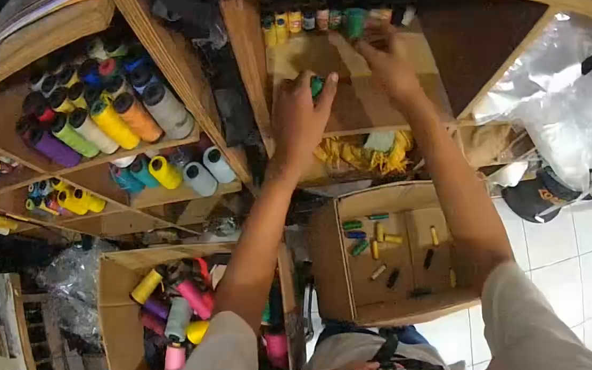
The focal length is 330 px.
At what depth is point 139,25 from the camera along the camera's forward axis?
283 millimetres

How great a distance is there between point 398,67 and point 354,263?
25.58 inches

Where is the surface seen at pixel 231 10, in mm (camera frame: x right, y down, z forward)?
(-65, -170, 282)

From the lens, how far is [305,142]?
0.43m

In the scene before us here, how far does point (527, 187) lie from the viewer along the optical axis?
48.03 inches

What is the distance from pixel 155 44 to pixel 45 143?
0.28 metres

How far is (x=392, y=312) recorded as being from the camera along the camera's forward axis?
86.7cm

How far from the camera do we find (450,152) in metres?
0.37

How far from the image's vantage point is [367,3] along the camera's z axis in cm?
53.9

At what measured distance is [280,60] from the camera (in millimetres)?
573

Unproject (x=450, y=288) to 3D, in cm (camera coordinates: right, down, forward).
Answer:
(44.8, 30.1, 84.6)

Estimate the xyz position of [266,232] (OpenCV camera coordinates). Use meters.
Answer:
(-0.037, 0.058, 0.400)

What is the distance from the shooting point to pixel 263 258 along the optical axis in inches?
15.49

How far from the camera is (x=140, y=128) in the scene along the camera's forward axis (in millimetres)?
457
